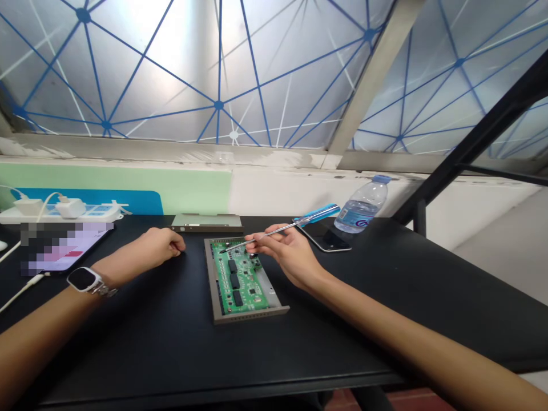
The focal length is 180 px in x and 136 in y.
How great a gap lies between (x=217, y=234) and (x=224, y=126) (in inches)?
13.86

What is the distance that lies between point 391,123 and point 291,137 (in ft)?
1.039

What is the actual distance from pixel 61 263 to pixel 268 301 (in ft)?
1.168

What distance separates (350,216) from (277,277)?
288mm

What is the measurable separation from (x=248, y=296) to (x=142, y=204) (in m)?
0.392

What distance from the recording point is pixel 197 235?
1.261 ft

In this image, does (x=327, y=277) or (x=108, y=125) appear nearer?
(x=327, y=277)

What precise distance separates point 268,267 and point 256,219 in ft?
0.707

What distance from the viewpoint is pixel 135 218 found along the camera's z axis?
417mm

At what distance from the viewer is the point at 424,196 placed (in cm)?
63.8

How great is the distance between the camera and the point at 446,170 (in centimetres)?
58.3

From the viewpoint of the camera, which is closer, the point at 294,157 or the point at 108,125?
the point at 108,125

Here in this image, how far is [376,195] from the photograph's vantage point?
0.480 meters

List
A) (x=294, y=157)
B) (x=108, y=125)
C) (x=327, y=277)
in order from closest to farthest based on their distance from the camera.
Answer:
(x=327, y=277)
(x=108, y=125)
(x=294, y=157)

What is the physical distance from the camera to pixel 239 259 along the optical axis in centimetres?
33.8

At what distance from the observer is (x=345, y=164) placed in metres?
0.691

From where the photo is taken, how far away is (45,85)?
255mm

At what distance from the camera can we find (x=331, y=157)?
0.575 meters

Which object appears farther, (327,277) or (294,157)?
(294,157)

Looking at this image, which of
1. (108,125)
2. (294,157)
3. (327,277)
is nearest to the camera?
(327,277)

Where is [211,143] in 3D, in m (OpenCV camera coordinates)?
(-0.163, -0.218, 0.445)

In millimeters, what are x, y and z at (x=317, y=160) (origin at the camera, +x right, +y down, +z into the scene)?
(119, -174, 570)

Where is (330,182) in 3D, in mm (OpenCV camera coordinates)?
(148, -86, 552)
